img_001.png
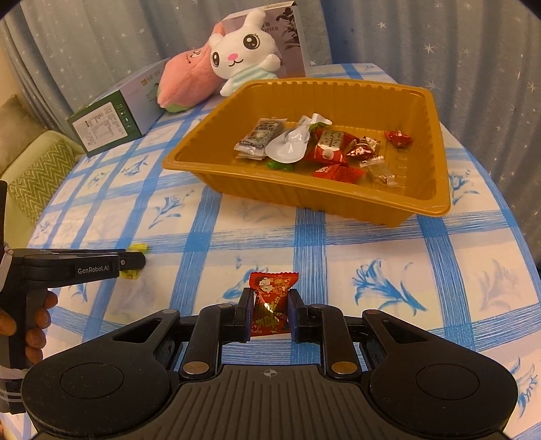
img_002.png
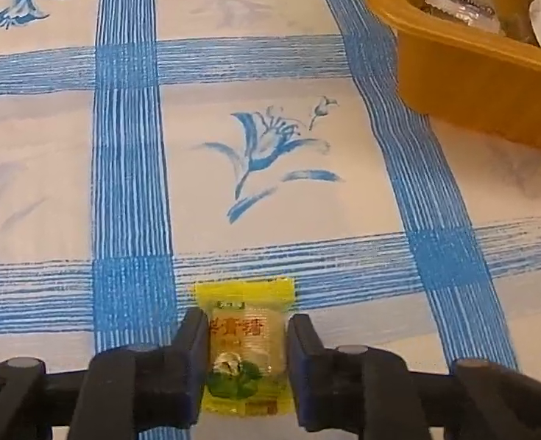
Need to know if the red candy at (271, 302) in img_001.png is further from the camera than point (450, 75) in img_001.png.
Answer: No
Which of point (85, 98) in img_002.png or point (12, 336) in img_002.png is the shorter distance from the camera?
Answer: point (12, 336) in img_002.png
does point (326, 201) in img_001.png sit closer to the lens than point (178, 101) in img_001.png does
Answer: Yes
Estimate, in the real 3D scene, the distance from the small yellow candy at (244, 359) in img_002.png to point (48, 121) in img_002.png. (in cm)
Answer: 13.4
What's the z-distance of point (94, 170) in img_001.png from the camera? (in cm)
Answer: 45.3
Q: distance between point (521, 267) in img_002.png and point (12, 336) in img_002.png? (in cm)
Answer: 18.7
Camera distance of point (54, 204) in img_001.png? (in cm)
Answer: 42.3
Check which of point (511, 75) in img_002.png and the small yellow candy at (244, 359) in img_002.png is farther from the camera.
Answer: point (511, 75) in img_002.png
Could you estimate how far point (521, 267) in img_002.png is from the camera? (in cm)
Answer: 20.0
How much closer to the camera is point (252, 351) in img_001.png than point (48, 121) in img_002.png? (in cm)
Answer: 3.1
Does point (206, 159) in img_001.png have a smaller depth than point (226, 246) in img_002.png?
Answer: No
